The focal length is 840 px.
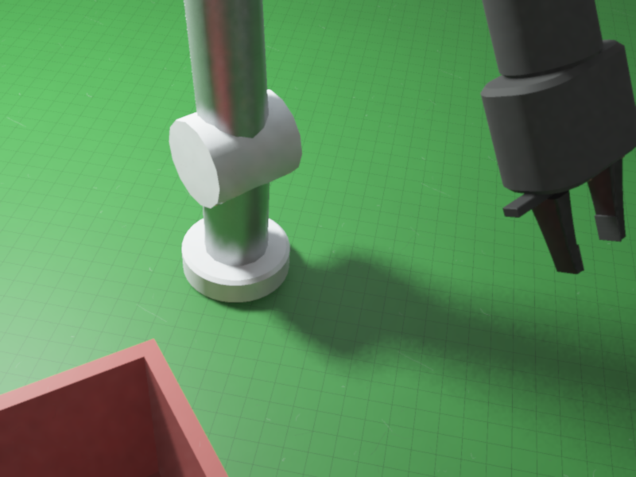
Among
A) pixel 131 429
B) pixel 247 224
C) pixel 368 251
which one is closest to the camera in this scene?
pixel 131 429

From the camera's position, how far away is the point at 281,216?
40.50 inches

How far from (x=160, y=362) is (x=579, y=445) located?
42.6cm

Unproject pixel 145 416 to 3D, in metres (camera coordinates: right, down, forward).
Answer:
(-0.144, 0.148, 0.697)

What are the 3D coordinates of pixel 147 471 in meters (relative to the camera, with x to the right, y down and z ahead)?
(-0.153, 0.209, 0.752)

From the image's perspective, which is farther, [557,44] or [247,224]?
[247,224]

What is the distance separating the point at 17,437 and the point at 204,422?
21.2 cm

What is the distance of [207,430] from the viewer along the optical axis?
2.625 ft

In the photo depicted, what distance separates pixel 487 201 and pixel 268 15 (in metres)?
0.543

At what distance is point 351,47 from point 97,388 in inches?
32.96

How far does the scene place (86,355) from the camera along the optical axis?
2.807ft

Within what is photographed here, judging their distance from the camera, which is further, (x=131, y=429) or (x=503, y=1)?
(x=131, y=429)

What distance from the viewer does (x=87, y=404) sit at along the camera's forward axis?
0.650m

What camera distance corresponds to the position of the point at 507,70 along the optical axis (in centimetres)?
46.8

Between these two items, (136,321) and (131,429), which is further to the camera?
(136,321)

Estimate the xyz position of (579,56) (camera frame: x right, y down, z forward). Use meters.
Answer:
(0.141, -0.098, 0.449)

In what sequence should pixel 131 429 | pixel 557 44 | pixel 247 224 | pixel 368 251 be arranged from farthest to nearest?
pixel 368 251
pixel 247 224
pixel 131 429
pixel 557 44

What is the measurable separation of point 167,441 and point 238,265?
10.91 inches

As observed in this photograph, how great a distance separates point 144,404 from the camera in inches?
27.02

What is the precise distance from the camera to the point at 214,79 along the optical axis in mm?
762

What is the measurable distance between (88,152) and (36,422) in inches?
21.09

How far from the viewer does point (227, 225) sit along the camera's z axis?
872 millimetres

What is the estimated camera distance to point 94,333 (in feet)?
2.878
